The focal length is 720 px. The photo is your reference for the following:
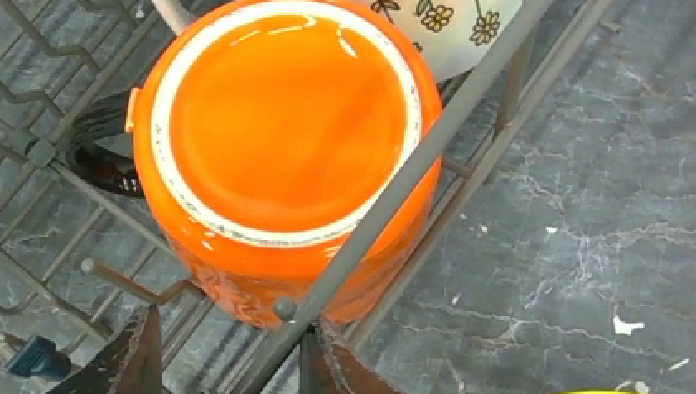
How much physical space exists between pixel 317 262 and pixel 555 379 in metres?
0.148

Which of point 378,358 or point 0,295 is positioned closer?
point 378,358

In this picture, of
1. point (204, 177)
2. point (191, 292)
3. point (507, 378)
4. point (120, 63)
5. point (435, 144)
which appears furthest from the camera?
point (120, 63)

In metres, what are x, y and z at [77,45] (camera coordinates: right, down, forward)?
(-0.141, -0.079, 0.360)

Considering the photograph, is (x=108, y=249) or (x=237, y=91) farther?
(x=108, y=249)

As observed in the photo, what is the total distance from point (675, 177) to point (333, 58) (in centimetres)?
17.7

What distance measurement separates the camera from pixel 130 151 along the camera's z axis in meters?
0.244

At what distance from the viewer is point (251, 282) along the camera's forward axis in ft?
0.602

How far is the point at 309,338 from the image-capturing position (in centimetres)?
12.6

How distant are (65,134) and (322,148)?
0.346 ft

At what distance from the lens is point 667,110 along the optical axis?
0.321 metres

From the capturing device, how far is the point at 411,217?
16.8 centimetres

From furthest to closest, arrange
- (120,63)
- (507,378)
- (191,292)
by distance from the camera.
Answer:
1. (120,63)
2. (191,292)
3. (507,378)

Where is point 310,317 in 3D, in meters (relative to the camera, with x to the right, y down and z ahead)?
(-0.008, 0.023, 0.138)

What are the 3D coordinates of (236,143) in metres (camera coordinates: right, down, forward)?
(-0.030, -0.014, 0.191)

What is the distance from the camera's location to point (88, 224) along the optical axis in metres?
0.322

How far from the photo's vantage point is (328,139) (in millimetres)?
192

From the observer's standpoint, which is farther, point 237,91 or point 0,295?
point 0,295

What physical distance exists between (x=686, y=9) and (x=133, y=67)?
0.250 metres

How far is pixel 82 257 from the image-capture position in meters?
0.321

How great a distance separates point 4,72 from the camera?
362 millimetres

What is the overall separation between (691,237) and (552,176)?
0.056 metres

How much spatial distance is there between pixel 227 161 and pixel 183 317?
136mm
